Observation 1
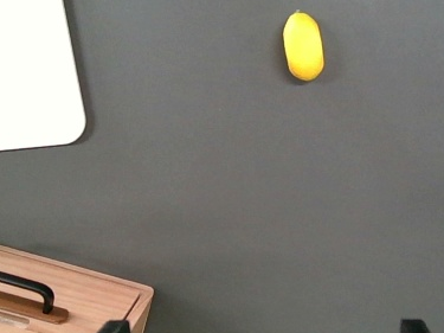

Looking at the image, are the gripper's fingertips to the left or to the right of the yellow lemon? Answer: left
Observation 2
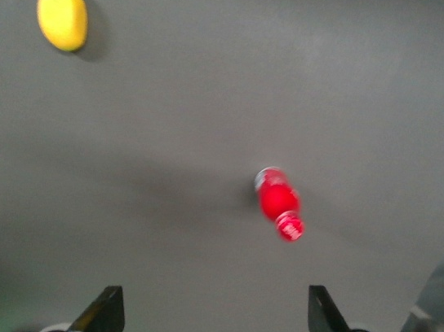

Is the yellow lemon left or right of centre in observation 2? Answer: left
